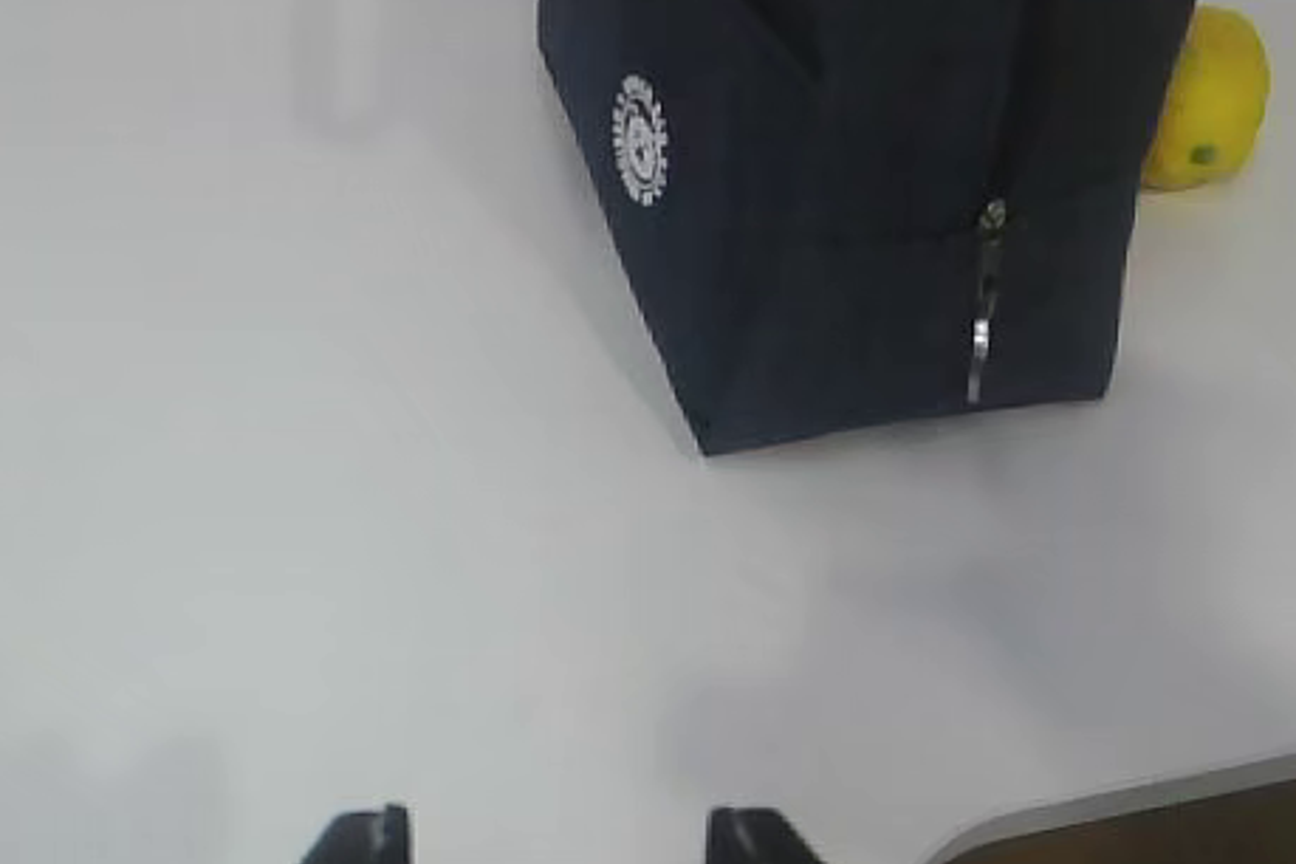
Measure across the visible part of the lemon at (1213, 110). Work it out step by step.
True size ≈ 6.0 cm
Edges: (1190, 186), (1243, 14)
Size in pixels = sqrt((1243 - 1190)^2 + (186 - 14)^2) = 180 px
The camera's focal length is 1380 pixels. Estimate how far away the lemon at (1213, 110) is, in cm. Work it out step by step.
Distance from the camera = focal length * true size / size in pixels = 1380 * 6.0 / 180 = 46.0 cm
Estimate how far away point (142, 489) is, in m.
0.42
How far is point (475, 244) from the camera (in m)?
0.47
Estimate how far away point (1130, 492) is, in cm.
41.1
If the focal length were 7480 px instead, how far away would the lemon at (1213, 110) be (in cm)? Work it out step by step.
Distance from the camera = focal length * true size / size in pixels = 7480 * 6.0 / 180 = 249.3 cm
